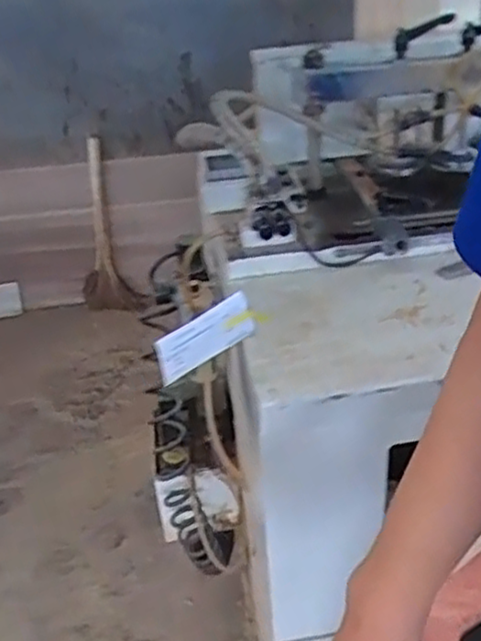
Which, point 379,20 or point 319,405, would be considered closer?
point 319,405

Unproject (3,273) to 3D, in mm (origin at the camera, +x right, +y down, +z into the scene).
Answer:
(-874, -175, 2627)

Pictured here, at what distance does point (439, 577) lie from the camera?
16.23 inches

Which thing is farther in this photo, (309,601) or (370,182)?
(370,182)

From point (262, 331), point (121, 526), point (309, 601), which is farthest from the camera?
point (121, 526)

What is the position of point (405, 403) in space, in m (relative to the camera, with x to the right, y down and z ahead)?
(0.172, 0.086, 0.739)

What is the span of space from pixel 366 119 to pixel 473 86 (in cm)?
16.1

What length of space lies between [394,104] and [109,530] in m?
1.159

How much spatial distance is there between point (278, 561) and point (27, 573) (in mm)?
952

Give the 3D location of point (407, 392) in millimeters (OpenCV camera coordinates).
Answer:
(172, 74, 731)

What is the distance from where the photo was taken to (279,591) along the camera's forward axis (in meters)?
0.878

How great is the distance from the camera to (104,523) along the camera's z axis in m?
1.695

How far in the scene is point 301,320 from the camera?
83.7cm

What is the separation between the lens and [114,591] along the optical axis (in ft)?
4.964

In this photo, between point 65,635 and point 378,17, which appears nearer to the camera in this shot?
point 378,17

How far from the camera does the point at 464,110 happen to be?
99.4 centimetres

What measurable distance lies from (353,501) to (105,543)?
3.176ft

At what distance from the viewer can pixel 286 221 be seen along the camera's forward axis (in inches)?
36.71

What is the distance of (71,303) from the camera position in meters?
2.821

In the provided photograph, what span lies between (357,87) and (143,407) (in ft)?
4.249

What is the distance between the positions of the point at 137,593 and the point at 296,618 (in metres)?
0.683

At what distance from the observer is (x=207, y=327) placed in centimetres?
86.0

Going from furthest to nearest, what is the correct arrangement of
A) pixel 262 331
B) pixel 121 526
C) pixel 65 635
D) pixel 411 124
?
pixel 121 526 → pixel 65 635 → pixel 411 124 → pixel 262 331
